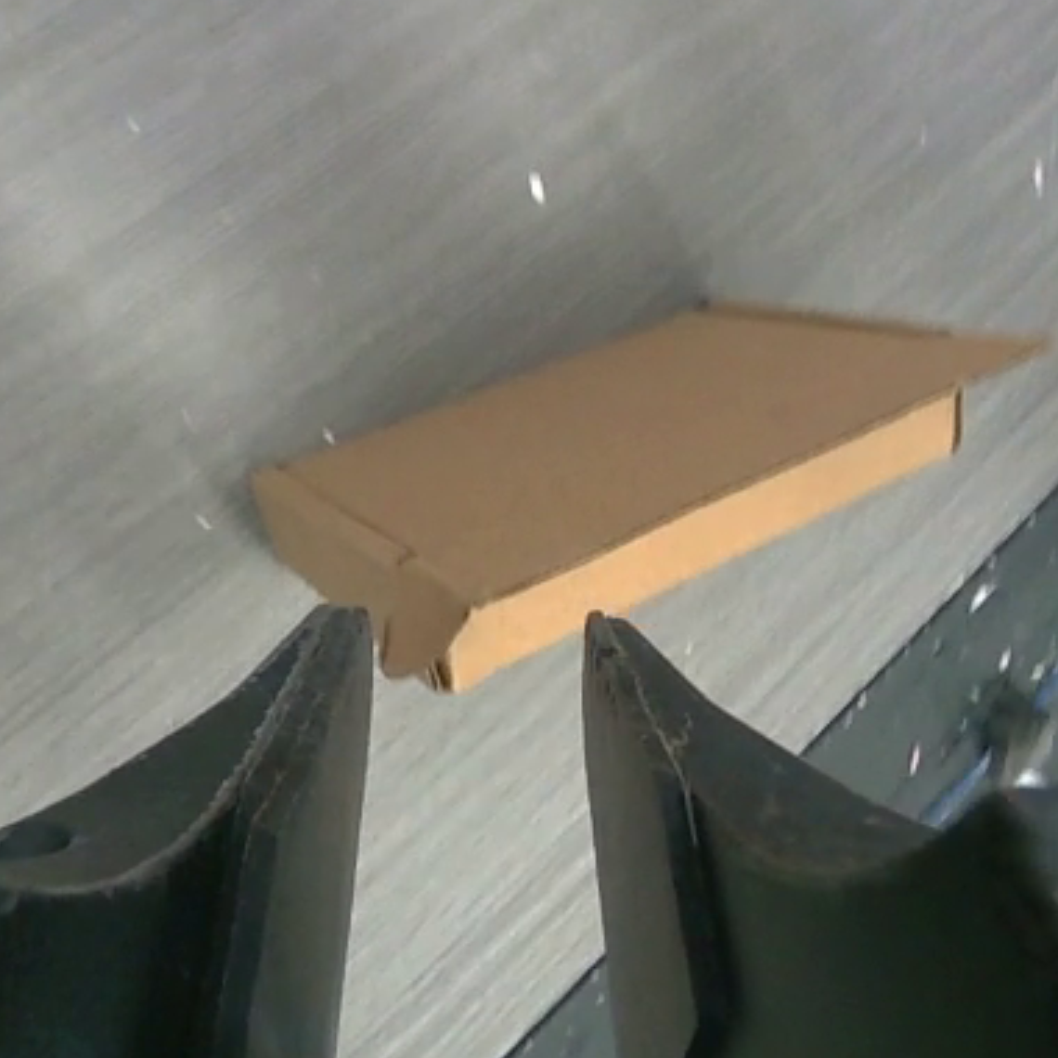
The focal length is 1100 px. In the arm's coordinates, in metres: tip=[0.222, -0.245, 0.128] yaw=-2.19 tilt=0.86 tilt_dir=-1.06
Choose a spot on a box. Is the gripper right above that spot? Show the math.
Box: at (541, 502)
Where the gripper would land: (380, 584)
Error right in the picture ≈ 0.031 m
Error up in the picture ≈ 0.011 m
Picture right, in the arm's axes = (cos(yaw), sin(yaw)) = (cos(-2.19), sin(-2.19)) = (-0.580, -0.814)
Picture up, in the arm's axes = (-sin(yaw), cos(yaw)) = (0.814, -0.580)
Move = error right × picture right + error up × picture up = 0.031 × (-0.580, -0.814) + 0.011 × (0.814, -0.580) = (-0.009, -0.032) m
Target = tip + move = (0.222, -0.245) + (-0.009, -0.032) = (0.213, -0.277) m
Length of the move = √((-0.009)² + (-0.032)²) = 0.033 m
Lined up (within 0.02 m)? 0.033 ≥ 0.02, so no
